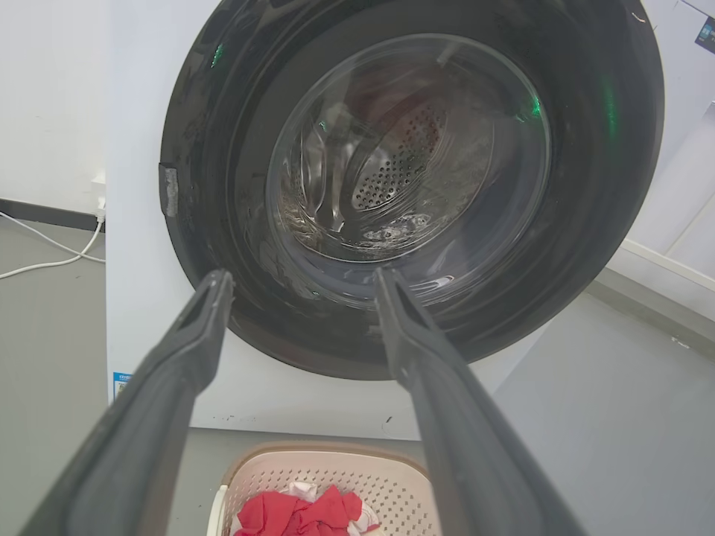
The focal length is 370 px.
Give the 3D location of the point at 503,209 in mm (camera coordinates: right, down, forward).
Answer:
(176, -72, 468)

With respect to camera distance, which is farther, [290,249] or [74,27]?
[74,27]

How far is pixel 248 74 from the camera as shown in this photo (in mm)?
295

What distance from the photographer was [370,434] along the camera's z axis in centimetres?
68.2

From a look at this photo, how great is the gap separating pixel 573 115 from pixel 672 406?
1.17 metres

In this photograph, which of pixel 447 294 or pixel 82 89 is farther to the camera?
pixel 82 89

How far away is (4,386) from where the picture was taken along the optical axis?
0.54m

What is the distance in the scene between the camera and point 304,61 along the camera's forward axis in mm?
309

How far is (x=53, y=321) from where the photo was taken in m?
0.68

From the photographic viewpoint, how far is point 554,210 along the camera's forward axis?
0.44 m

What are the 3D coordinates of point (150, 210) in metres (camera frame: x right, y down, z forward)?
(-0.218, -0.061, 0.360)

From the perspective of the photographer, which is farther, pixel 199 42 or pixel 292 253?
pixel 292 253

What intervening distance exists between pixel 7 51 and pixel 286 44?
881 mm

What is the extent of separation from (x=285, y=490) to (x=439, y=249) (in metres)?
0.41

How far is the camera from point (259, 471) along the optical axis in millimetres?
484

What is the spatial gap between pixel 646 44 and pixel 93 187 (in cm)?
113.4

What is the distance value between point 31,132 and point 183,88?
867 millimetres

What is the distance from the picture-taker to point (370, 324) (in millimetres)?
483

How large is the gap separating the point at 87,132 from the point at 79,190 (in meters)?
0.17

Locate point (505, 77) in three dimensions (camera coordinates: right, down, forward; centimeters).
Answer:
(14.2, -18.4, 36.3)

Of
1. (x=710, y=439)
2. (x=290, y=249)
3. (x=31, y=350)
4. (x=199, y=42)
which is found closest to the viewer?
(x=199, y=42)

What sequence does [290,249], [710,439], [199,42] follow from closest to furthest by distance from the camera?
[199,42] → [290,249] → [710,439]

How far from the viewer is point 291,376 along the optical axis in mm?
550
